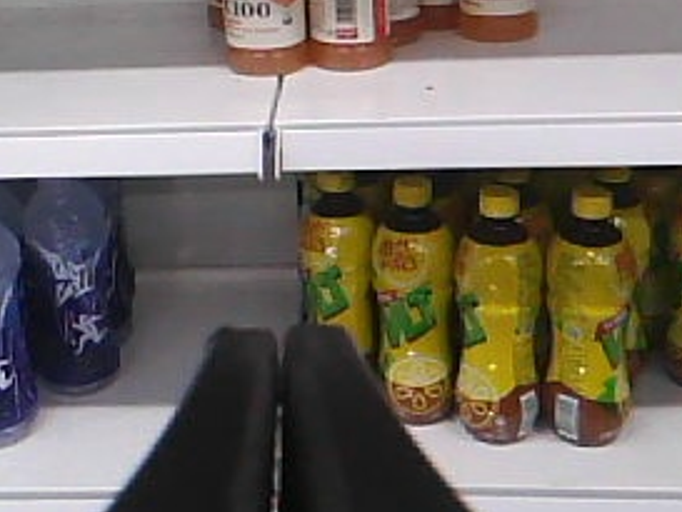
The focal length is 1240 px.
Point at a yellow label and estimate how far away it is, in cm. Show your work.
Position in the image: (336, 246)
Edges: (306, 283), (370, 283)
Span in pixels = 370 - 306 = 64 px
Physical span ≈ 5.4 cm
Distance = focal length × physical span / span in pixels = 1240 × 5.4 / 64 = 104.6 cm
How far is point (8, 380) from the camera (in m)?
1.009
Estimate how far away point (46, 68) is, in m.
0.992
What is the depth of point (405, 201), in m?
0.965
